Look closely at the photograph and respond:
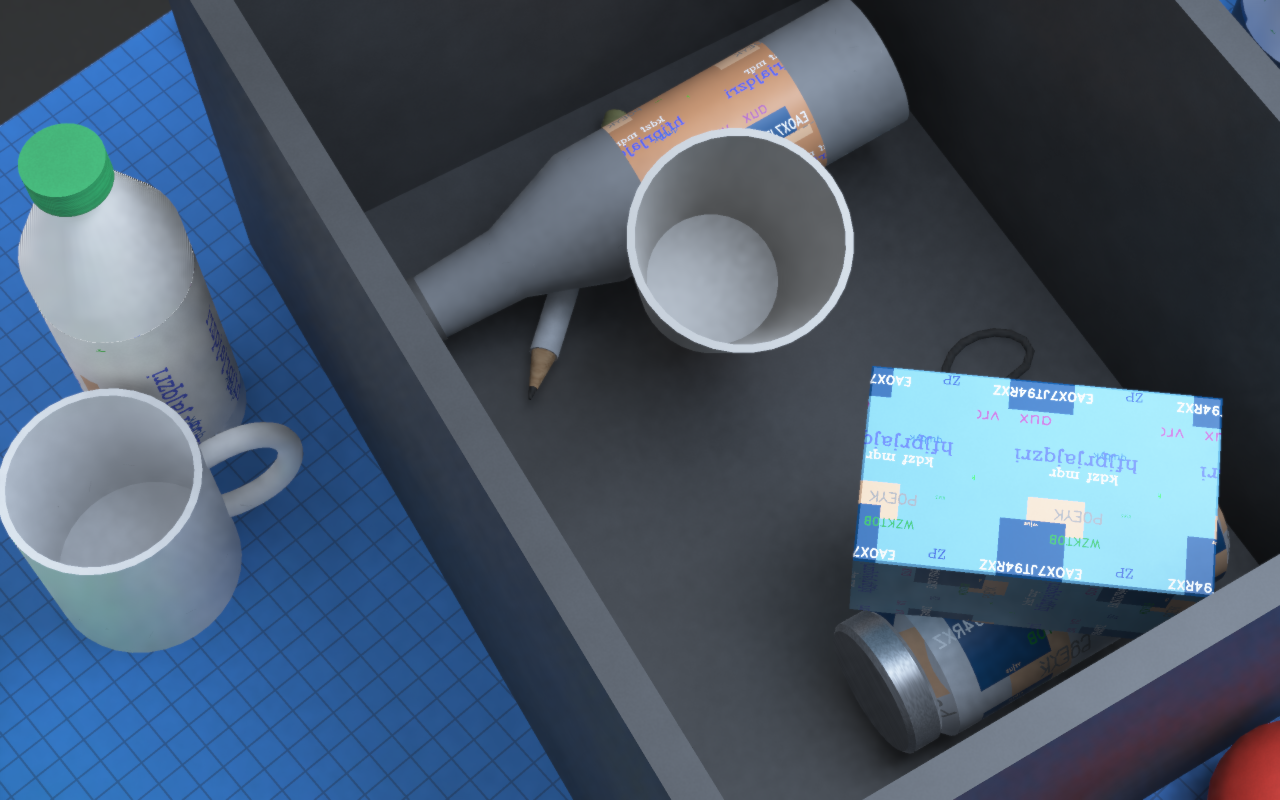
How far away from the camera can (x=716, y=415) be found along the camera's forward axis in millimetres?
884

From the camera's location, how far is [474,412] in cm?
64.3

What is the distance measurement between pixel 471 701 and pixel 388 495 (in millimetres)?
97

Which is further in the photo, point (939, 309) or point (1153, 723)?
point (939, 309)

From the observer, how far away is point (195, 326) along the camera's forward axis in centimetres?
80.3

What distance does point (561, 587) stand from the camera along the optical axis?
61.8 centimetres

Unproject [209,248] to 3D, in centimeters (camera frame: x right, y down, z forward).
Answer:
(-18.9, -6.7, 92.5)

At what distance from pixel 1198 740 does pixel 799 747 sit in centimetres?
15.2

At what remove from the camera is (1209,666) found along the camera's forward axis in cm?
63.7

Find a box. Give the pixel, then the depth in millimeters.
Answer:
(1035, 502), 717 millimeters

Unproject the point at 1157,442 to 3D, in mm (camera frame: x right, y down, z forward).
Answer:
(177, 15, 720)

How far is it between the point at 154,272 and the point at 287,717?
0.618 feet

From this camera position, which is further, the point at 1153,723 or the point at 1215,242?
the point at 1215,242

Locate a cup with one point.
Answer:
(738,242)

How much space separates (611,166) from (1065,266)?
196 mm

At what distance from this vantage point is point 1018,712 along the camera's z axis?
0.60 m

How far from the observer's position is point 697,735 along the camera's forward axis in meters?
0.82

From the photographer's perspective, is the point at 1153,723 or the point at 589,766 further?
the point at 589,766

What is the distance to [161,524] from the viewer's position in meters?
0.86
